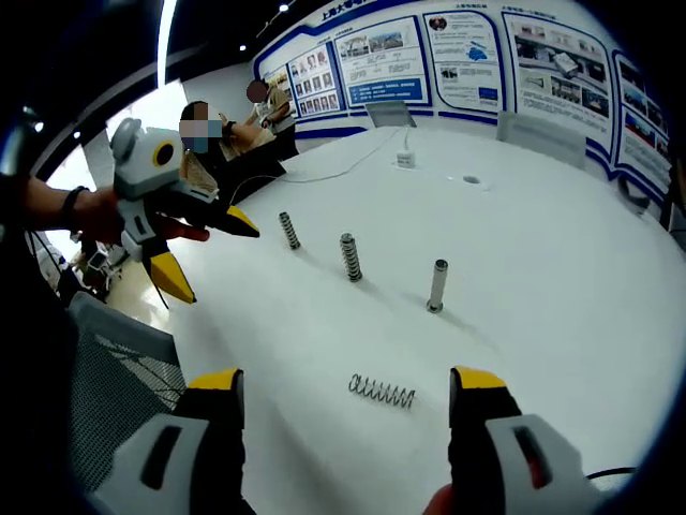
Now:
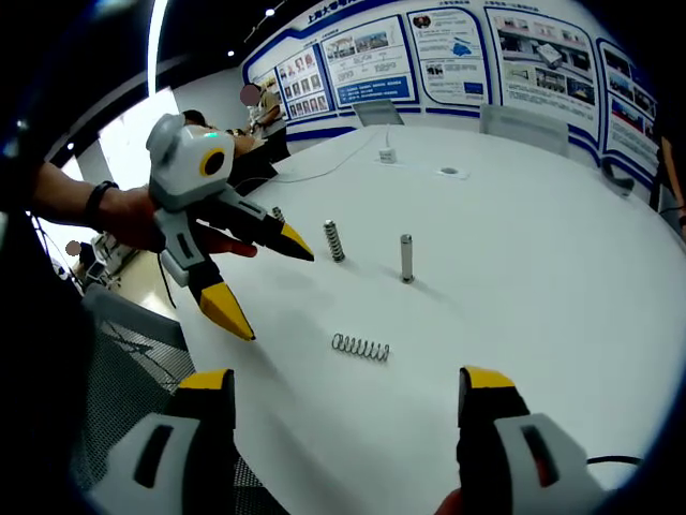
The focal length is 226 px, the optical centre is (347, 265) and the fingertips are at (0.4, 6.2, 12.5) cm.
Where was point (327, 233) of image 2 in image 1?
[344, 248]
